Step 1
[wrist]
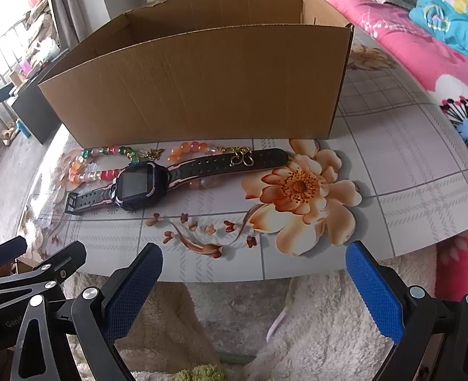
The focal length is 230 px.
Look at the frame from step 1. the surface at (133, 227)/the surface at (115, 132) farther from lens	the surface at (115, 132)
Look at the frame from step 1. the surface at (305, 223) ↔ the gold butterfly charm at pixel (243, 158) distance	74 mm
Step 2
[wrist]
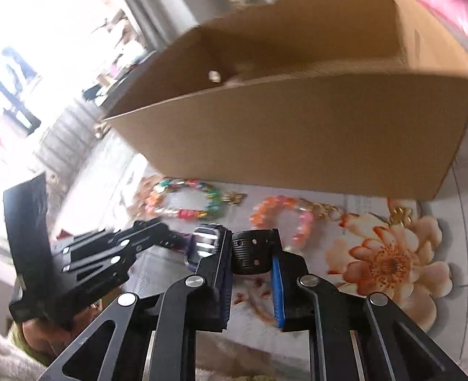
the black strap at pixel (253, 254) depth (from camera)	99 mm
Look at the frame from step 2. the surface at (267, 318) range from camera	121 mm
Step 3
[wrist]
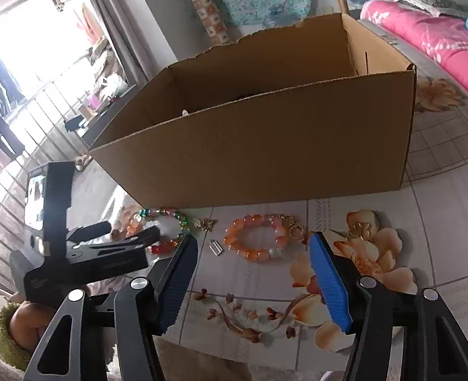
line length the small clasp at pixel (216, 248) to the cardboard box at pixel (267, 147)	102 mm
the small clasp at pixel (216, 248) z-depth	198 mm
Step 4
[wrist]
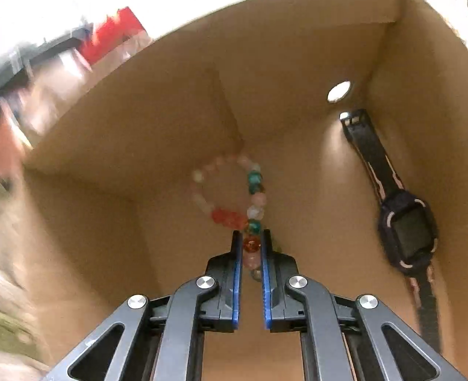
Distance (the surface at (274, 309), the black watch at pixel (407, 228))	123 mm
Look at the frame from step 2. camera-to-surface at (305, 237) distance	137 mm
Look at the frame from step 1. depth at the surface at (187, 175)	188 mm
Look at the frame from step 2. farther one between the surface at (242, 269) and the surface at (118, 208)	the surface at (118, 208)
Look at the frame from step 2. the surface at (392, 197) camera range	117 mm
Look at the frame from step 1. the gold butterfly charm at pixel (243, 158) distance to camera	190 mm
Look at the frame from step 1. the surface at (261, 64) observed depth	138 mm
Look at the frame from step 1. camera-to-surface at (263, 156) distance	192 mm
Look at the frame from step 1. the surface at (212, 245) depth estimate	164 mm
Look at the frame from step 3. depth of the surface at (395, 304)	58 mm
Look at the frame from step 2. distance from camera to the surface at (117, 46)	1497 mm
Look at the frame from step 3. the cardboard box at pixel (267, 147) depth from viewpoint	147 mm
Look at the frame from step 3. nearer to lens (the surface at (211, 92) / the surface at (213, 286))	the surface at (213, 286)
